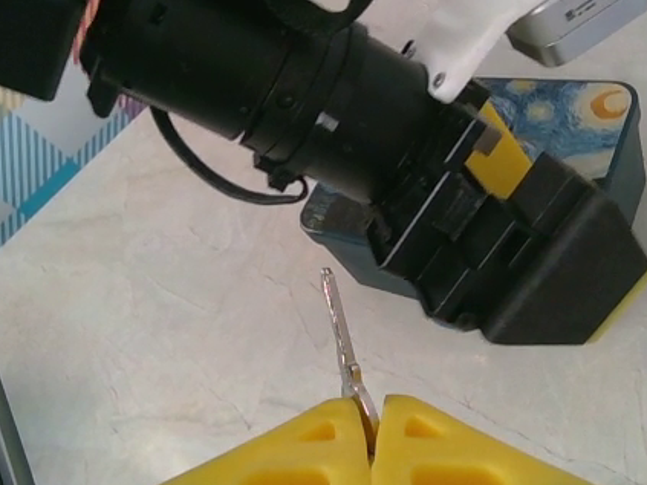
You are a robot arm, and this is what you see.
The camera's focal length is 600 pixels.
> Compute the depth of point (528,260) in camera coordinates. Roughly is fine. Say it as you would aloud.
one hundred eighty-five millimetres
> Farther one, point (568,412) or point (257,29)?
point (568,412)
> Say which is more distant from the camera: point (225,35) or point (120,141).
point (120,141)
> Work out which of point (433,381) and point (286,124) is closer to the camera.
point (286,124)
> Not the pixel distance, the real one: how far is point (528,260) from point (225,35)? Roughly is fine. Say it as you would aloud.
one hundred fifteen millimetres
